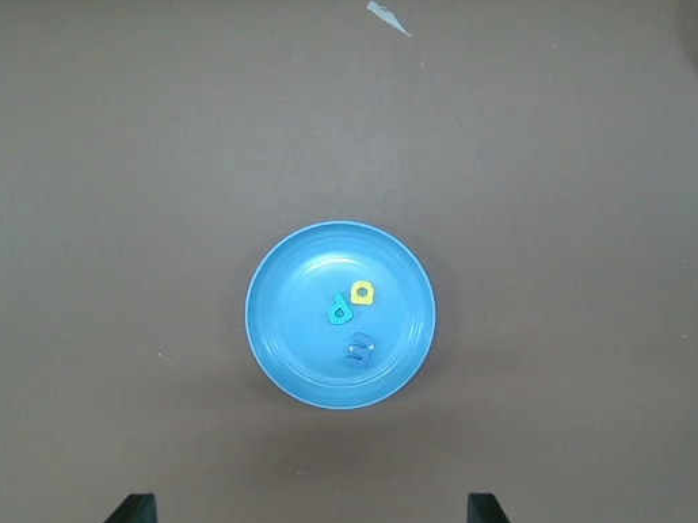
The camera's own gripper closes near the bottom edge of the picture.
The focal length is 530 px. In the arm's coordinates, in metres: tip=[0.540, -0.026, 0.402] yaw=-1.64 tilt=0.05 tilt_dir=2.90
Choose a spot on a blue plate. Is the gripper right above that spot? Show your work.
Blue plate: at (340, 308)
Going straight down, the gripper lands at: (341, 313)
Gap right in the image ≈ 0.001 m
Gap up in the image ≈ 0.005 m
Image right, in the arm's axes = (cos(yaw), sin(yaw)) = (cos(-1.64), sin(-1.64)) = (-0.069, -0.998)
Image up, in the arm's axes = (-sin(yaw), cos(yaw)) = (0.998, -0.069)
Move = gap right × image right + gap up × image up = 0.001 × (-0.069, -0.998) + 0.005 × (0.998, -0.069) = (0.005, -0.001) m
Target = tip + move = (0.540, -0.026) + (0.005, -0.001) = (0.545, -0.027) m
Distance to move = √(0.005² + (-0.001)²) = 0.005 m
Lined up (within 0.02 m)? 0.005 < 0.02, so yes
